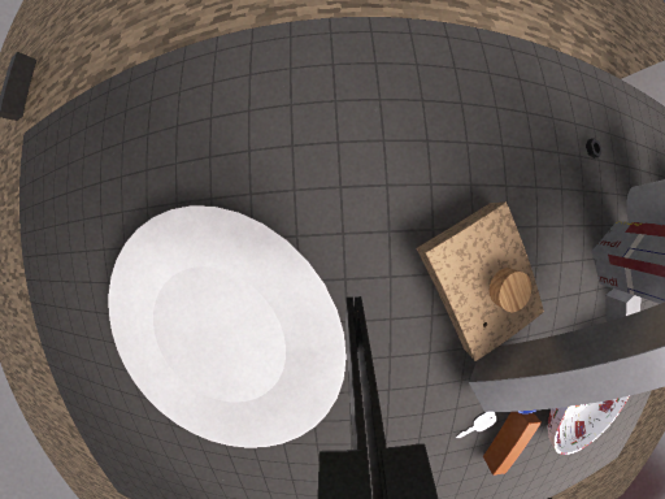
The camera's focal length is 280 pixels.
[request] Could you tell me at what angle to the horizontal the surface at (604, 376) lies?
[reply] 44 deg.
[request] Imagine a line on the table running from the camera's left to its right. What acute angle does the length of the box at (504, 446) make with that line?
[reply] 77 deg.
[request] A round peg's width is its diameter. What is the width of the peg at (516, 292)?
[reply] 33 mm.
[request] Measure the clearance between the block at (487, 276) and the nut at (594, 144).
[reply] 158 mm.
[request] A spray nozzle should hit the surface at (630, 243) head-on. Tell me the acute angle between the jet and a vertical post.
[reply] 90 deg.
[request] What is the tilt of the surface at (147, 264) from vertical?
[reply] 72 deg.
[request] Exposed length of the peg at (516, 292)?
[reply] 17 mm.
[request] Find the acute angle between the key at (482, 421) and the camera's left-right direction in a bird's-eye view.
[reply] 30 deg.
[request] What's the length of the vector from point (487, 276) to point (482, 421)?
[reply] 185 mm.
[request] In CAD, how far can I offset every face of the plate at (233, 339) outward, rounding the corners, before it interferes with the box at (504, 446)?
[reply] 214 mm.
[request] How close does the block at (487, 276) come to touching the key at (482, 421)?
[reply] 99 mm.
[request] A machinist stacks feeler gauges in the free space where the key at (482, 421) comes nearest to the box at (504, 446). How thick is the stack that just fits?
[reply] 20 mm.
